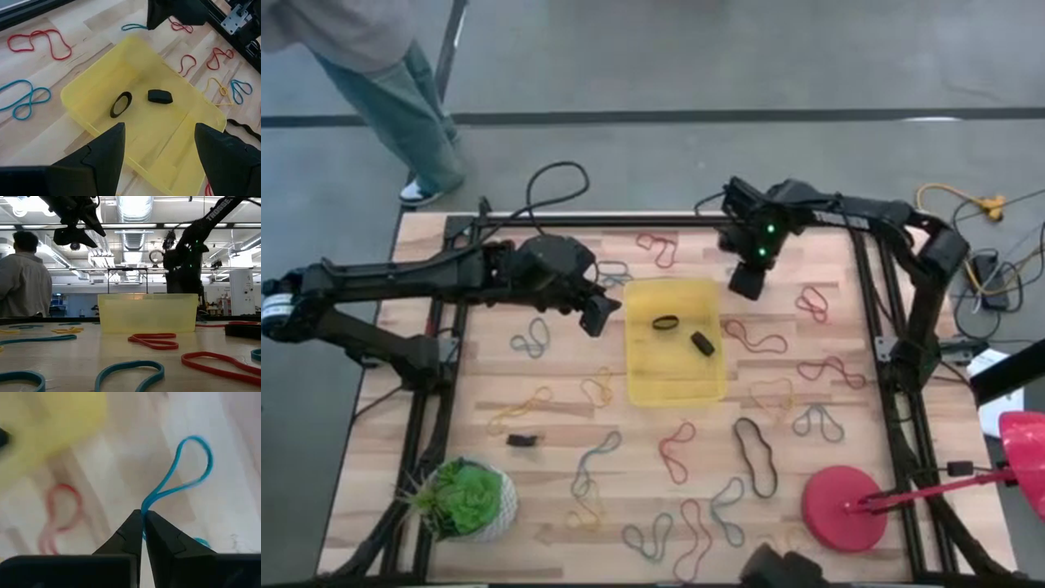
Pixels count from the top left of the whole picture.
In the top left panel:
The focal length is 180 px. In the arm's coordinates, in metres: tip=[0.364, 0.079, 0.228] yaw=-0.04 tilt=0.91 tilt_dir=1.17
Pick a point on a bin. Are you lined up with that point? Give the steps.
Bin: pixel (78, 95)
Spot straight below the gripper: (96, 168)
Error right in the picture ≈ -0.048 m
Error up in the picture ≈ 0.121 m
Picture right, in the arm's axes = (cos(yaw), sin(yaw)) = (cos(-0.04), sin(-0.04)) = (0.999, -0.040)
Picture up, in the arm's axes = (-sin(yaw), cos(yaw)) = (0.040, 0.999)
Move = error right * picture right + error up * picture up = -0.048 * (0.999, -0.040) + 0.121 * (0.040, 0.999) = (-0.043, 0.123) m
New position = tip + move = (0.364, 0.079) + (-0.043, 0.123) = (0.321, 0.202) m
Distance to move = sqrt((-0.043)^2 + 0.123^2) = 0.130 m
Lined up (within 0.02 m)? 0.130 >= 0.02, so no
